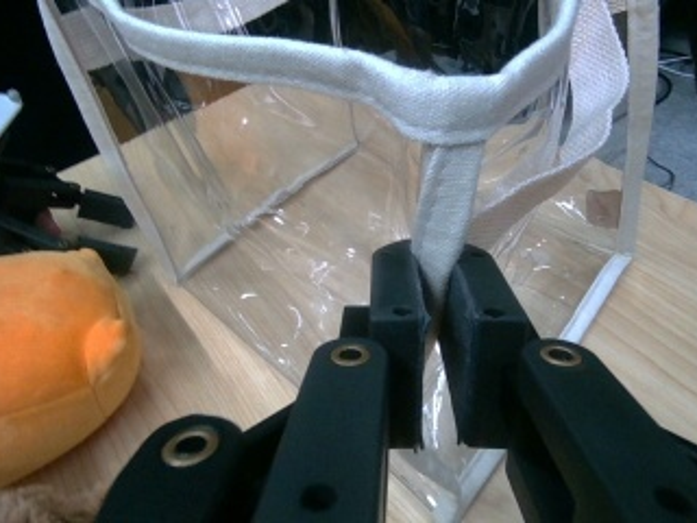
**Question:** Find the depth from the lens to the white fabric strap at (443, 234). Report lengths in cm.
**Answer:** 9.3cm

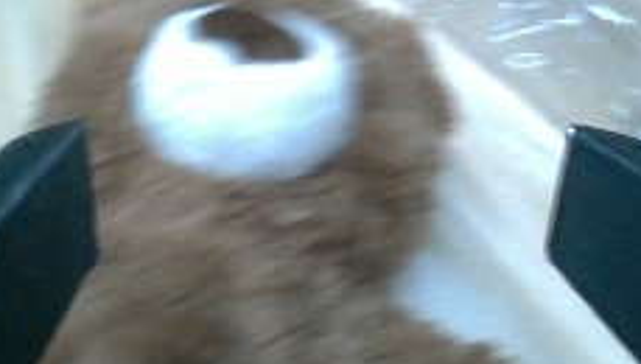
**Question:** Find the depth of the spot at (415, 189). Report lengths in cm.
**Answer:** 19.4cm

